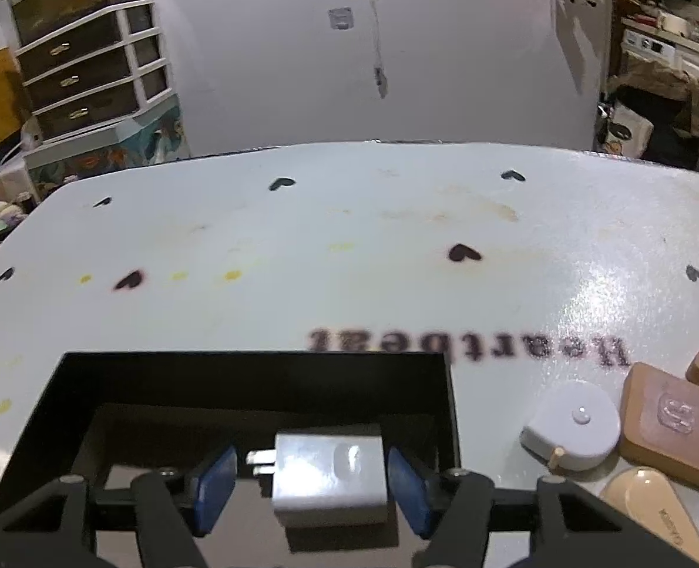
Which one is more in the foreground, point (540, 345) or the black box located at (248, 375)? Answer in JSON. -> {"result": "black box located at (248, 375)"}
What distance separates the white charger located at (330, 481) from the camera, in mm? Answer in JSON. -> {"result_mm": 179}
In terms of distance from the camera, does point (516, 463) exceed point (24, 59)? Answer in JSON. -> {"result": false}
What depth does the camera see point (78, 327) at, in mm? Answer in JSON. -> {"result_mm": 324}
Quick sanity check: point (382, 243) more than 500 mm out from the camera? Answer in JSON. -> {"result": false}
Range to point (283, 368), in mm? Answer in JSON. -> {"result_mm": 194}
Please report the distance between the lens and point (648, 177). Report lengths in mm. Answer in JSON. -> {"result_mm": 475}
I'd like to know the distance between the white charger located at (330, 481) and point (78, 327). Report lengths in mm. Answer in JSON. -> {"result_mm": 274}
